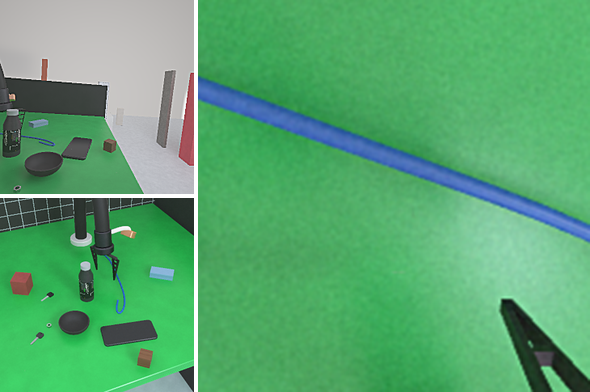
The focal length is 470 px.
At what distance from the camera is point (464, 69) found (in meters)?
0.13

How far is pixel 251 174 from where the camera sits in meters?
0.14

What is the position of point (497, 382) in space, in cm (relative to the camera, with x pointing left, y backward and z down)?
(-4.4, -21.6, 8.1)

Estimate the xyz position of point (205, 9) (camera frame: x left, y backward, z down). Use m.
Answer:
(0.047, -0.110, -0.046)

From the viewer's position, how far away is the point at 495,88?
0.14 meters

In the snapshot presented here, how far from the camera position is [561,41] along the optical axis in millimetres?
137

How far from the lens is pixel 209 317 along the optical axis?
161 millimetres

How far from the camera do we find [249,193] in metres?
0.14

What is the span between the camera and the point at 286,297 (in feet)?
0.54

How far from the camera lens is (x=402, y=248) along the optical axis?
0.16 meters

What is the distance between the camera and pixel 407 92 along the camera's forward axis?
134 millimetres
